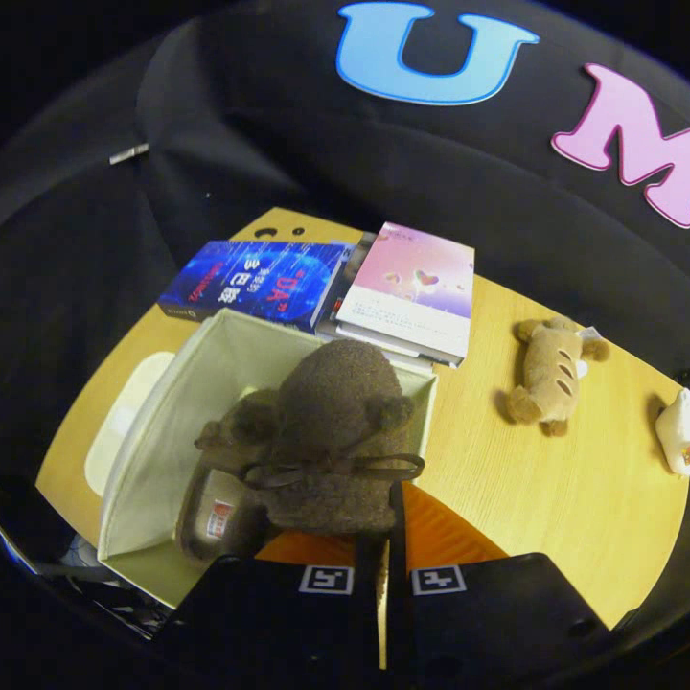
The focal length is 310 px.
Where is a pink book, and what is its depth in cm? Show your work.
Pixel: (412, 287)
Opposite edges: (355, 276), (471, 309)
Span in pixels = sqrt((471 - 355)^2 + (309 - 276)^2) = 121 px
True span: about 15.7 cm
Depth = focal length * true span / span in pixels = 310 * 15.7 / 121 = 40.2 cm
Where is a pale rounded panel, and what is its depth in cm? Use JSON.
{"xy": [125, 411], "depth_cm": 34.5}
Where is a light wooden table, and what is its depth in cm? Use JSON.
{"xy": [562, 498], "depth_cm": 34.9}
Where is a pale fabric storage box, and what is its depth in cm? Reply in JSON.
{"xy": [149, 449], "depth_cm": 18.8}
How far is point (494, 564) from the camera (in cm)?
6.2
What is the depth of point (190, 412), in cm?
24.2
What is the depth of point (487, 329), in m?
0.508
